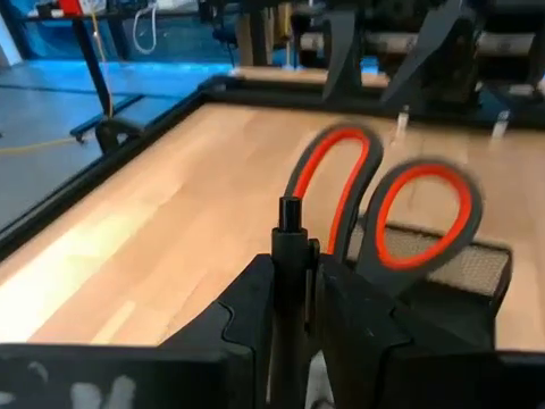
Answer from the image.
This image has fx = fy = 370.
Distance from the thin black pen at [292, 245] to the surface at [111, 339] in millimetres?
~211 millimeters
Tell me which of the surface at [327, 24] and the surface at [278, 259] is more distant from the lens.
the surface at [327, 24]
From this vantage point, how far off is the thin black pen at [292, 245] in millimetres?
~99 millimeters
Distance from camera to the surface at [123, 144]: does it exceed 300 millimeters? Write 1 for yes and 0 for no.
1
